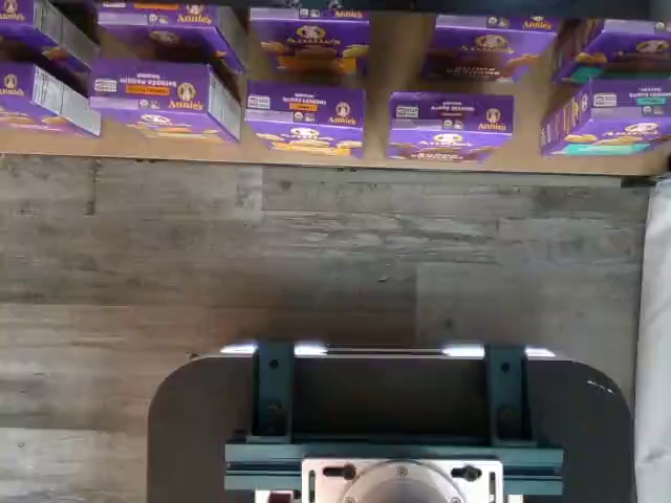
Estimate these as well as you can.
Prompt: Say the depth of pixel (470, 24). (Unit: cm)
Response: Pixel (470, 24) sits 72.3 centimetres from the camera.

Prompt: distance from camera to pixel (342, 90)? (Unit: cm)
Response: The camera is separated from pixel (342, 90) by 72.7 centimetres.

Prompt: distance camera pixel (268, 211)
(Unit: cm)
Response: The z-distance from the camera to pixel (268, 211) is 100.7 centimetres.

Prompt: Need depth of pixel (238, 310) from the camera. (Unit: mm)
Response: Seen from the camera, pixel (238, 310) lies at a depth of 1011 millimetres.

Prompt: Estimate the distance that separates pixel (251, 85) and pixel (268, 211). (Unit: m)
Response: Between pixel (251, 85) and pixel (268, 211), the distance is 0.303 metres.

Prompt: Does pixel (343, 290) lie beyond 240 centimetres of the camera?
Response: no

